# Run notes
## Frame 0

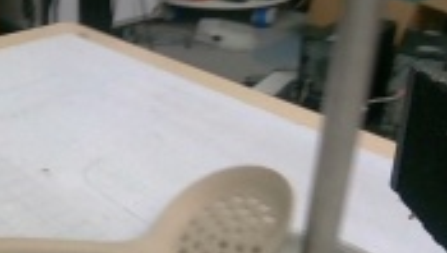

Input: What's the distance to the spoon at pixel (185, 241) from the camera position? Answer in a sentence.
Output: Seen from the camera, the spoon at pixel (185, 241) lies at a depth of 1.3 feet.
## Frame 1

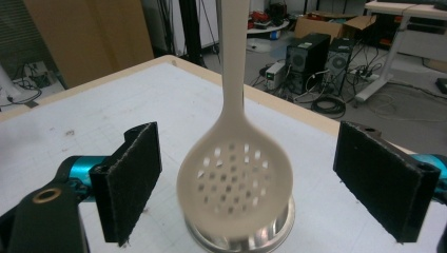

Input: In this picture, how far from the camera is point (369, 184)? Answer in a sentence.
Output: Looking through the camera, point (369, 184) is about 0.3 feet away.
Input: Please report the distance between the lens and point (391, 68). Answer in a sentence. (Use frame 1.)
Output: The camera sees point (391, 68) at a depth of 6.5 feet.
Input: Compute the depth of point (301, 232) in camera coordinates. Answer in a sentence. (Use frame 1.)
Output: The estimated depth of point (301, 232) from the camera is 0.9 feet.
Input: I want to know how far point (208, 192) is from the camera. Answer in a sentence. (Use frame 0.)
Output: The z-distance from the camera to point (208, 192) is 1.3 feet.
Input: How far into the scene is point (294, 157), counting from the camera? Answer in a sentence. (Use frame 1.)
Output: Looking through the camera, point (294, 157) is about 1.2 feet away.
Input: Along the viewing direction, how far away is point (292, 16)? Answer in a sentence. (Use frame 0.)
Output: The estimated depth of point (292, 16) from the camera is 10.8 feet.
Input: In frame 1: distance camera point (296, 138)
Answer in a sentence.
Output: Point (296, 138) lies at roughly 1.3 feet from the camera.
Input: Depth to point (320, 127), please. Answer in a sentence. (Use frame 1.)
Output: Point (320, 127) sits 1.5 feet from the camera.
